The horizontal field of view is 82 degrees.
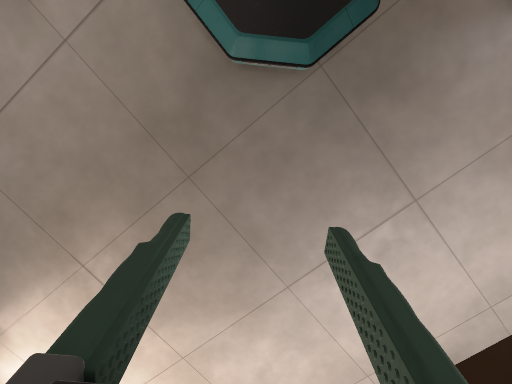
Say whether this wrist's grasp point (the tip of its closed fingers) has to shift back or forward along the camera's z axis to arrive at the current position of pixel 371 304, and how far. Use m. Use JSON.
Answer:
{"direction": "back", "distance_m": 0.065}

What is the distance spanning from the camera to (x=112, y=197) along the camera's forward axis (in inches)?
36.73

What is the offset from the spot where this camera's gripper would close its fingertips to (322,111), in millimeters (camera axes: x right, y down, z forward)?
(190, -255, 676)

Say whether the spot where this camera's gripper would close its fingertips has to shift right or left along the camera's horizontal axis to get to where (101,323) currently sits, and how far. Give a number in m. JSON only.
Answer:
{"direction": "left", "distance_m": 0.044}

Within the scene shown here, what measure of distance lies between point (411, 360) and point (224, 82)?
2.748ft

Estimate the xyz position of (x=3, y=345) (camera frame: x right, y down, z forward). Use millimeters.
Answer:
(-961, 584, 1113)

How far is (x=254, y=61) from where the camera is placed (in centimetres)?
70.2

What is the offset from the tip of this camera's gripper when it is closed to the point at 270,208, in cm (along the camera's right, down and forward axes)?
(4.5, 2.9, 76.4)

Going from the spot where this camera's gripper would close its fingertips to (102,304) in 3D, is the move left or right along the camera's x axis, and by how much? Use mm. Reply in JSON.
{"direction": "left", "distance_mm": 48}

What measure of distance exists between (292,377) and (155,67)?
118.1 centimetres

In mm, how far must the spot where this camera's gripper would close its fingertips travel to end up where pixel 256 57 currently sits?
624

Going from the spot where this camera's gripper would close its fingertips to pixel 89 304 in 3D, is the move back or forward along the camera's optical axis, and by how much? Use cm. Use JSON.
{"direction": "back", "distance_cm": 7.9}

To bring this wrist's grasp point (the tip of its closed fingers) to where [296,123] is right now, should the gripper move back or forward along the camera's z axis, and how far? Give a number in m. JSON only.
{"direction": "forward", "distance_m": 0.687}

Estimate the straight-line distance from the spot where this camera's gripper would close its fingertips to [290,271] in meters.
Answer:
0.870

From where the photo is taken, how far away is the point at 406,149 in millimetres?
868

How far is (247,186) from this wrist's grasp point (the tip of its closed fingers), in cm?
74.7

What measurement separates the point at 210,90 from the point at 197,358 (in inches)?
37.97

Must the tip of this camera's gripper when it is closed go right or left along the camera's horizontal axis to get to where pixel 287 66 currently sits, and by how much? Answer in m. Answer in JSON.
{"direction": "right", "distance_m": 0.076}

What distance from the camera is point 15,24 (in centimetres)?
79.7

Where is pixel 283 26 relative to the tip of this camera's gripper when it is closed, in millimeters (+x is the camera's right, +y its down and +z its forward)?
(59, -386, 473)
